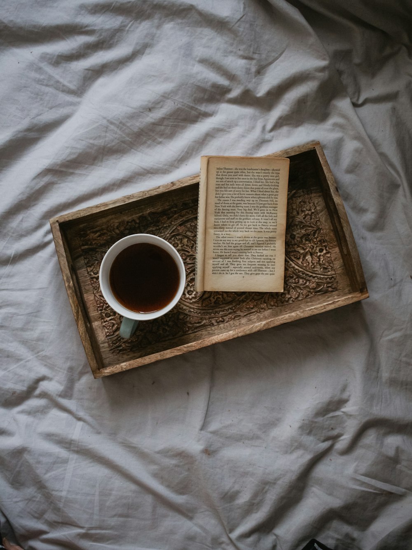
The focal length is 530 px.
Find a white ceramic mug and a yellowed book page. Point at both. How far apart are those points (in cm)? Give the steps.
White ceramic mug: at (110, 296), depth: about 63.6 cm
Yellowed book page: at (245, 224), depth: about 67.6 cm
Offset across the image: about 18.8 cm
Depth offset = 67.6 - 63.6 = 4.0 cm
Total distance = sqrt(offset across the image^2 + depth offset^2) = sqrt(18.8^2 + 4.0^2) = 19.2 cm
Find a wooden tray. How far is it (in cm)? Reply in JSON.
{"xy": [208, 311], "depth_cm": 67.6}
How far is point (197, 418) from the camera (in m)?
0.700
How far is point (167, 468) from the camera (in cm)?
69.8
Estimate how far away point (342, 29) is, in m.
0.733
